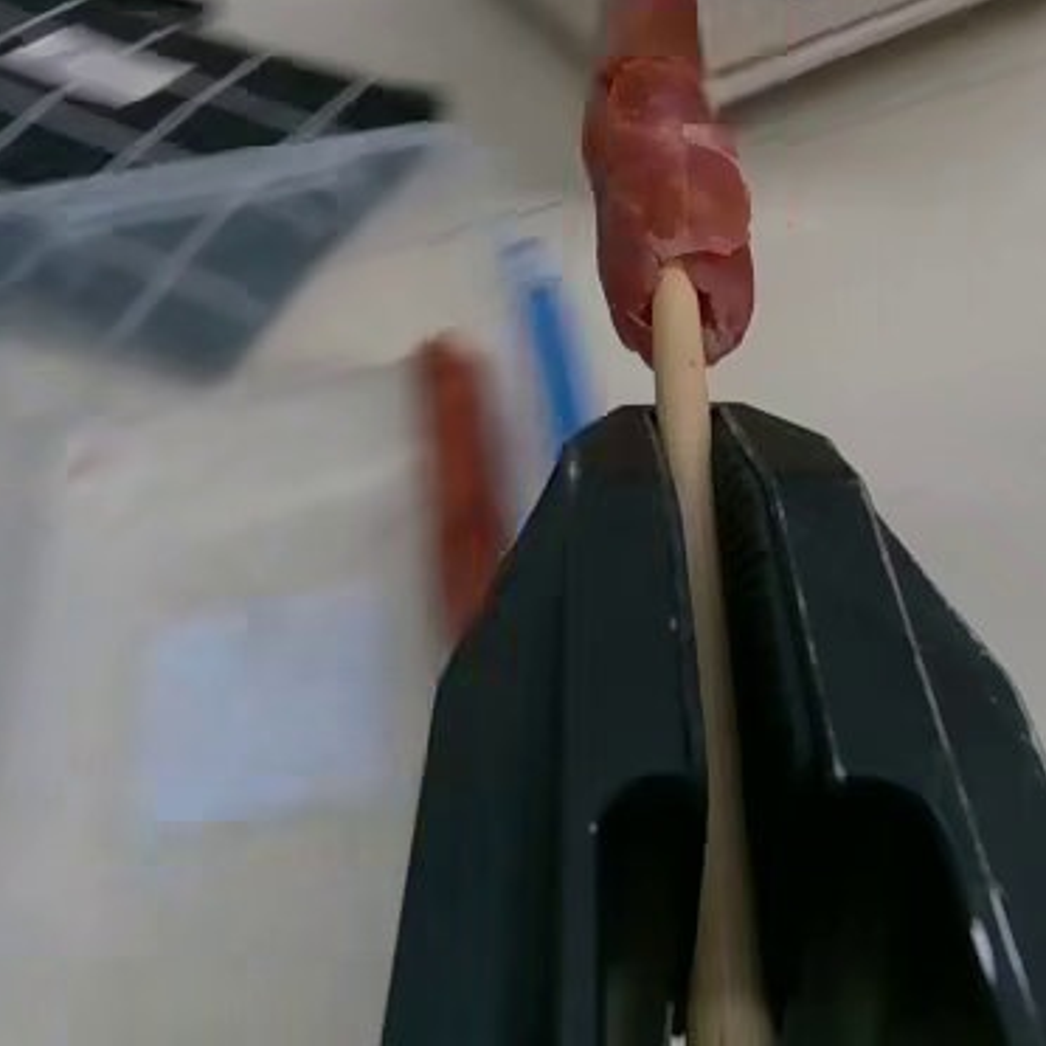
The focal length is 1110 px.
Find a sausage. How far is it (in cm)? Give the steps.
Location: (673, 201)
Endpoints: (589, 175), (736, 155)
Span in the image = sqrt((736 - 589)**2 + (175 - 155)**2) = 148 px
Physical span ~ 1.7 cm
Depth = focal length * physical span / span in the image = 1110 * 1.7 / 148 = 12.8 cm
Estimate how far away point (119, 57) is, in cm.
39.9
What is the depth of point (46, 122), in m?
0.37
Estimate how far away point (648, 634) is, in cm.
6.4
